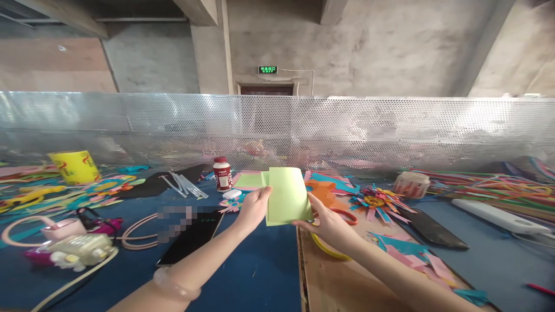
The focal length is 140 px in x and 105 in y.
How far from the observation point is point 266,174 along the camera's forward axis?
307 mm

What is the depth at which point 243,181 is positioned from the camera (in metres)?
0.618

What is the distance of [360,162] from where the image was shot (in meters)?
0.715

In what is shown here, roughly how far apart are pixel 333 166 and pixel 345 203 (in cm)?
31.2

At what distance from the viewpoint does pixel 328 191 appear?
517mm

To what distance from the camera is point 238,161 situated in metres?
0.805

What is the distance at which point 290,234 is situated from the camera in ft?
1.032

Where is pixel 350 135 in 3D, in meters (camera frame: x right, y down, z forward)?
(0.335, -0.125, 0.647)

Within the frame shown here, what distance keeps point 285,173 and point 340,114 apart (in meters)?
0.504

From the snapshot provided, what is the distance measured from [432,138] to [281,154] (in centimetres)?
71.7

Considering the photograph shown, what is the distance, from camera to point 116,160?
0.891m

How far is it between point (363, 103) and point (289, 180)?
1.934 ft

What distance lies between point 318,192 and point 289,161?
0.282 metres

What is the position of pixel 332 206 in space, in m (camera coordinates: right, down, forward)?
(0.170, 0.217, 0.440)

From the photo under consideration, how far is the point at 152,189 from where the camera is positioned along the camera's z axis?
0.529m

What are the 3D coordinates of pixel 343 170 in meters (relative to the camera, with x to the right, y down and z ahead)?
(0.345, 0.105, 0.738)

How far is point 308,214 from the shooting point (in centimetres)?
29.9

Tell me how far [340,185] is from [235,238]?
1.558 ft
